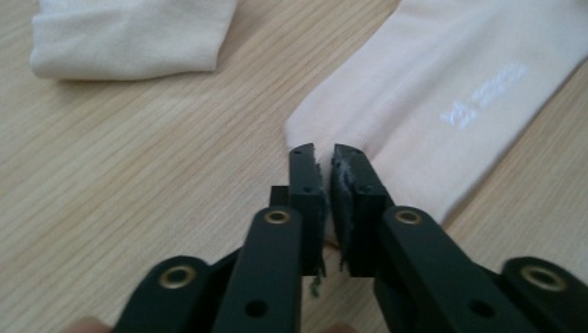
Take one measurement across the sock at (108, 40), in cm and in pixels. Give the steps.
Physical span ≈ 8.1 cm
Edges: (33, 40), (222, 40)
Span in pixels = 222 - 33 = 189 px
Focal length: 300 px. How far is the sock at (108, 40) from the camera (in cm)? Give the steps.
Distance from the camera = focal length · physical span / span in pixels = 300 · 8.1 / 189 = 12.9 cm
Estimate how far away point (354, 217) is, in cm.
7.6
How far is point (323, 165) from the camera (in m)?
0.102
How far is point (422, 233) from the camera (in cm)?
6.5
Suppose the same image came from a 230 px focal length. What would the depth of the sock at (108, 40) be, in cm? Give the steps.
Distance from the camera = focal length · physical span / span in pixels = 230 · 8.1 / 189 = 9.9 cm
